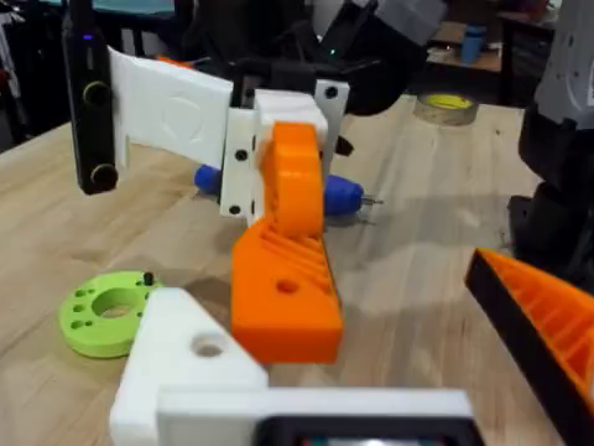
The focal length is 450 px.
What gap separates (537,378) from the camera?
6.23 inches

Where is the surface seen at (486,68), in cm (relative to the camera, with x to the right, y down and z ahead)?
(77.5, -63.2, 191.6)

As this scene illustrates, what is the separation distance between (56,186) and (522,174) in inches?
24.90

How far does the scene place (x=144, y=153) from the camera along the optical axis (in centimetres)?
66.5

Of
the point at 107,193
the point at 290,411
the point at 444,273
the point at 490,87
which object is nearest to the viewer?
the point at 290,411

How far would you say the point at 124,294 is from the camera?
0.38m

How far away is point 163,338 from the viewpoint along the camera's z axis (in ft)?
0.43

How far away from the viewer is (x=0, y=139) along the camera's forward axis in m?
2.67

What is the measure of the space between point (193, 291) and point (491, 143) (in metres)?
0.56

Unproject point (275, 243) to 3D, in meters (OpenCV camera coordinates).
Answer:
(-0.009, 0.008, 0.182)

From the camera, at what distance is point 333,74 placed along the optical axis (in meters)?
0.26

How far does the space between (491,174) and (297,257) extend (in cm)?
55.1

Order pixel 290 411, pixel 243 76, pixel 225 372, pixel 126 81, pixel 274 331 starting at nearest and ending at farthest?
pixel 290 411, pixel 225 372, pixel 274 331, pixel 243 76, pixel 126 81

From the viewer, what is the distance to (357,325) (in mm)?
391

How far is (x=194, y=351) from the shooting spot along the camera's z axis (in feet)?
0.43

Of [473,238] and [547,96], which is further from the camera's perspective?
[473,238]

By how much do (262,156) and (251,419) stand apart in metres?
0.15

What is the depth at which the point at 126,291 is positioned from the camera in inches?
15.10

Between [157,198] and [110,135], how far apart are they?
9.86 inches

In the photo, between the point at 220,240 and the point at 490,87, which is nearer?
the point at 220,240

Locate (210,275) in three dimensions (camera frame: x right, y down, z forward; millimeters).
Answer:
(-84, 52, 435)

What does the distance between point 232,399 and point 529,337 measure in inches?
4.53
